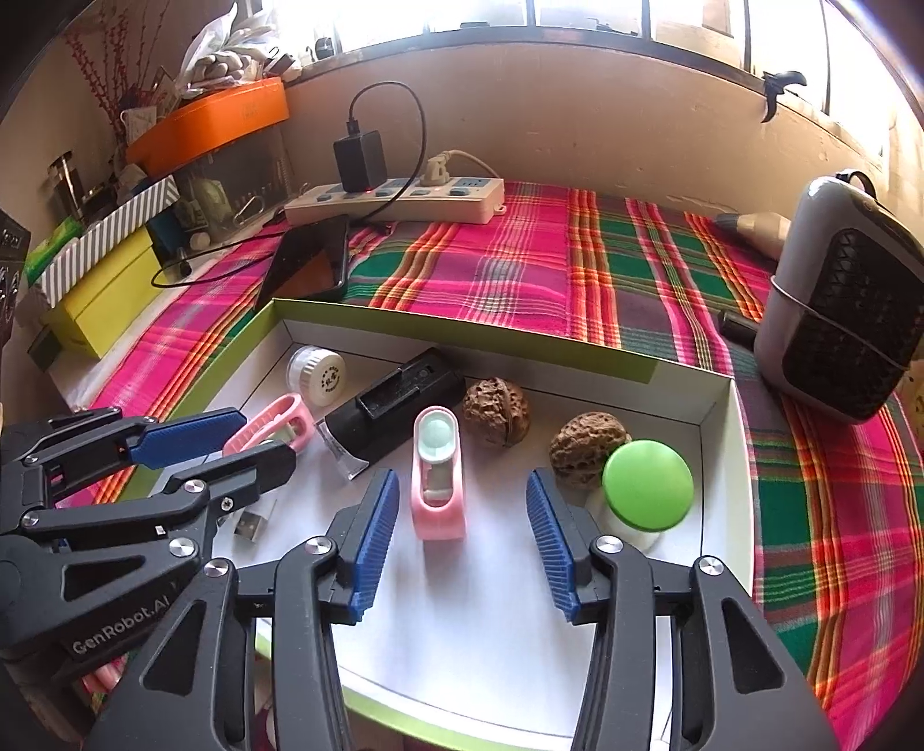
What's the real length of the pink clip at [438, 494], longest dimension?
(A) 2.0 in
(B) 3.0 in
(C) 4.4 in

(A) 2.0 in

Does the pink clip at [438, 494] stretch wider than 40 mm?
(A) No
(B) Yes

(A) No

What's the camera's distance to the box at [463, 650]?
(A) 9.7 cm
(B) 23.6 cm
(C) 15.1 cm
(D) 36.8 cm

(A) 9.7 cm

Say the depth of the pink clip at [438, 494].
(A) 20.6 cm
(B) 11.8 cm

(B) 11.8 cm

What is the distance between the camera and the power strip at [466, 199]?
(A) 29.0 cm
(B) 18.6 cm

(A) 29.0 cm

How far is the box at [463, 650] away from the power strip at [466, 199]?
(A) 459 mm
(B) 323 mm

(B) 323 mm

